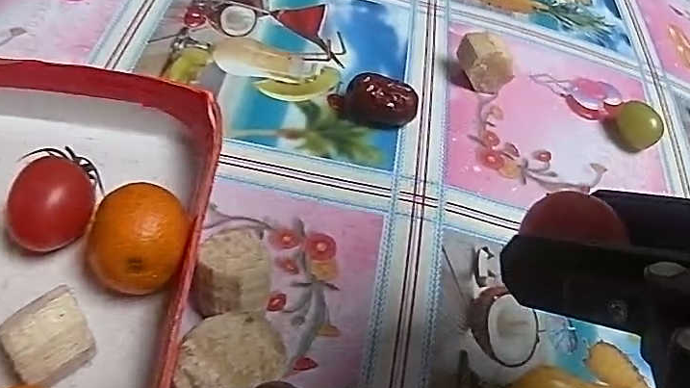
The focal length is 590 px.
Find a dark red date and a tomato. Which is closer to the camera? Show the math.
Dark red date: at (383, 99), depth: about 23.8 cm
Tomato: at (575, 214), depth: about 14.1 cm
Depths: 14.1 < 23.8
Answer: tomato
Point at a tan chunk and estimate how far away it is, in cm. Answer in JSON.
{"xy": [484, 60], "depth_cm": 25.5}
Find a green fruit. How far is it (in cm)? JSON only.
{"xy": [638, 125], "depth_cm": 25.5}
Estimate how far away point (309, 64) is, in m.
0.267
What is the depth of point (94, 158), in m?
0.221
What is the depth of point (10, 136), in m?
0.220
